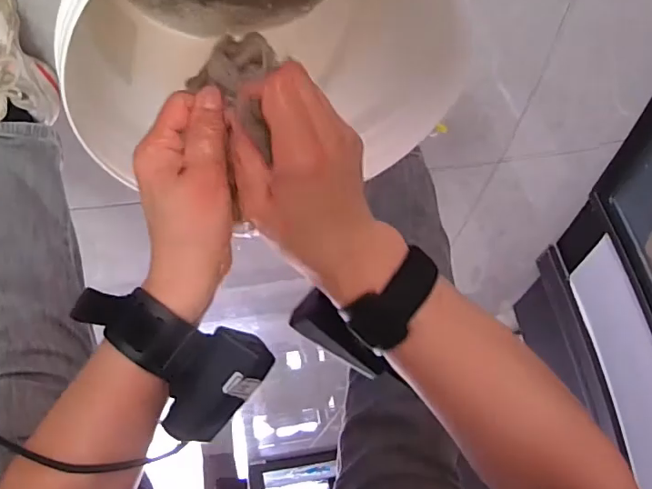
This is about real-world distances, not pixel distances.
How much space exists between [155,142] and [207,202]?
0.153 ft

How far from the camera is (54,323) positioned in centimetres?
39.3

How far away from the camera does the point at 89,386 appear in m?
0.289

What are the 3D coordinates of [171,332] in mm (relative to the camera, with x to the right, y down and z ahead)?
(-82, 49, 295)

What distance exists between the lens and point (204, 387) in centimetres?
28.7

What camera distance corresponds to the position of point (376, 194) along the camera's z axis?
0.604 m

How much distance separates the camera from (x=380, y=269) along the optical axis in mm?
315

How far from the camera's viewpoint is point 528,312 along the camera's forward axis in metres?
1.518

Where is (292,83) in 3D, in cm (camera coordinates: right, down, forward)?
(-1.7, -8.6, 29.1)

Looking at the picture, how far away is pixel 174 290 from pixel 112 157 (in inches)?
4.46

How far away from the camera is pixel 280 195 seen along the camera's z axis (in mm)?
294

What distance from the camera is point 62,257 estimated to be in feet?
1.446

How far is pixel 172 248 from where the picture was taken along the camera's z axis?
291 millimetres

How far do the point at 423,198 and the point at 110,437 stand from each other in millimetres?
420

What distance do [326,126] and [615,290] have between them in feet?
3.359

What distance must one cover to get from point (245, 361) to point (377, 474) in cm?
23.7

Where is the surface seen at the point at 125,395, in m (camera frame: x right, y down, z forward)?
(-0.106, 0.087, 0.287)
